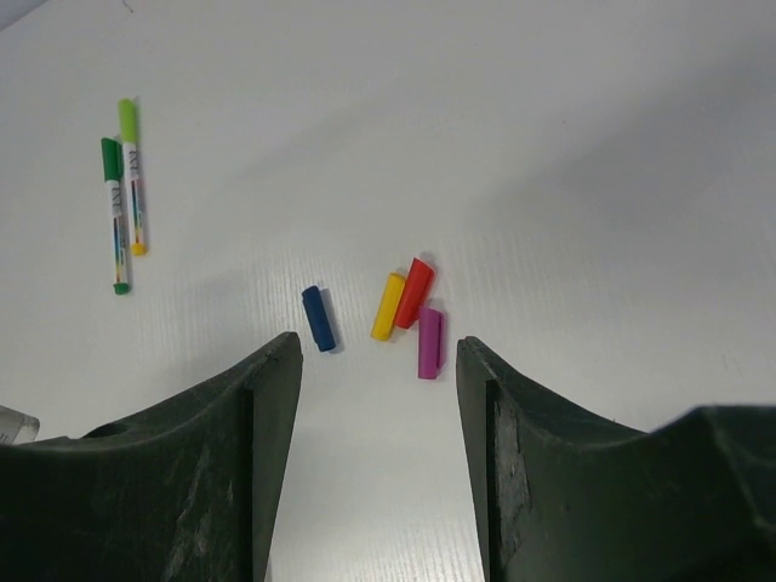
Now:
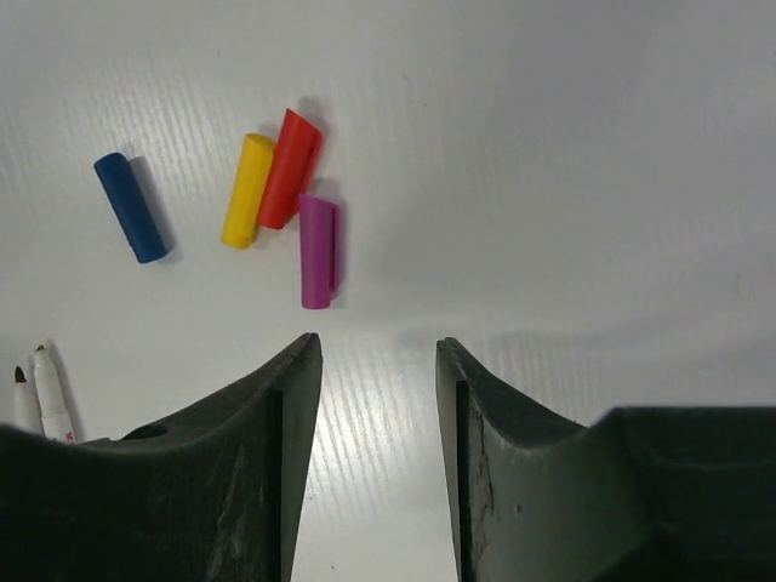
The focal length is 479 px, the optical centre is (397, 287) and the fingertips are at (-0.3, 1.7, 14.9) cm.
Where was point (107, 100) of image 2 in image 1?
[312, 257]
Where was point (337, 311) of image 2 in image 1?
[441, 383]
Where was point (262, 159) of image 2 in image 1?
[398, 286]
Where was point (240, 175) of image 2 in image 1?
[384, 296]
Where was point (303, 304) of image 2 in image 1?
[418, 376]
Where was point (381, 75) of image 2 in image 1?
[469, 238]
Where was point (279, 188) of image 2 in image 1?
[407, 302]
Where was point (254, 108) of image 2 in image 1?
[395, 259]
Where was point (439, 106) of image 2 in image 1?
[505, 253]
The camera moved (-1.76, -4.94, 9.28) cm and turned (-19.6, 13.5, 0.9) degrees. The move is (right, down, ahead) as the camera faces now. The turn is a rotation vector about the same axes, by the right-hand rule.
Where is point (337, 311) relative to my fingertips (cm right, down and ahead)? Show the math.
In image 1: (441, 383)
Lens distortion: small
Corrected for the turn = (441, 383) rotated by (19.6, -13.5, -0.9) degrees = (327, 217)
Shift in y = 217 − 311 = -94 px
Pixels from centre = 217 − 287 = -70 px
Depth = (focal length × move down − pixels from centre × move ahead) ÷ shift = (479 × (-4.94) − (-70) × 9.28) ÷ (-94) = (-2366.26 − (-649.6)) ÷ (-94) = -1716.66 ÷ (-94) = 18.3 cm
Right of the camera = (x − centre x) × depth ÷ focal length = (337 − 397) × 18.3 ÷ 479 = -2.3 cm
Down from the camera = (y − centre y) × depth ÷ focal length = (311 − 287) × 18.3 ÷ 479 = 0.9 cm
Offset = (right, down, depth) − fingertips = (-2.3, 0.9, 18.3) − (-0.3, 1.7, 14.9) = (-2.0, -0.8, 3.4) cm
Between the fingers? no
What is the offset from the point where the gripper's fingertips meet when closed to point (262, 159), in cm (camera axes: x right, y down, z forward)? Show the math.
In image 1: (398, 286)
Lens distortion: small
Corrected for the turn = (398, 286) rotated by (19.6, -13.5, -0.9) degrees = (277, 113)
Shift in y = 113 − 159 = -46 px
Pixels from centre = 113 − 287 = -174 px
Depth = (focal length × move down − pixels from centre × move ahead) ÷ shift = (479 × (-4.94) − (-174) × 9.28) ÷ (-46) = (-2366.26 − (-1614.72)) ÷ (-46) = -751.54 ÷ (-46) = 16.3 cm
Right of the camera = (x − centre x) × depth ÷ focal length = (262 − 397) × 16.3 ÷ 479 = -4.6 cm
Down from the camera = (y − centre y) × depth ÷ focal length = (159 − 287) × 16.3 ÷ 479 = -4.4 cm
Offset = (right, down, depth) − fingertips = (-4.6, -4.4, 16.3) − (-0.3, 1.7, 14.9) = (-4.3, -6.1, 1.4) cm
Between the fingers? no
